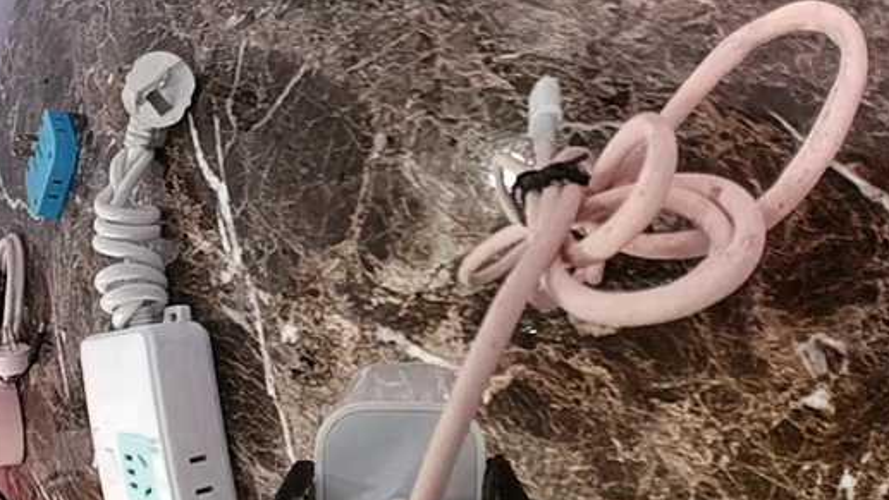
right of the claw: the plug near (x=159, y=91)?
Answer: No
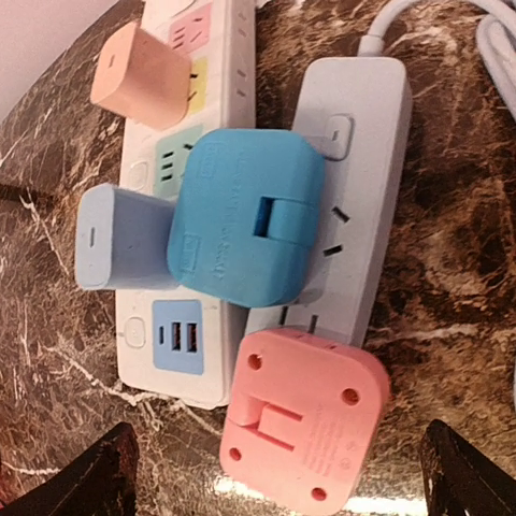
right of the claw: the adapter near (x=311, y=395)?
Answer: Yes
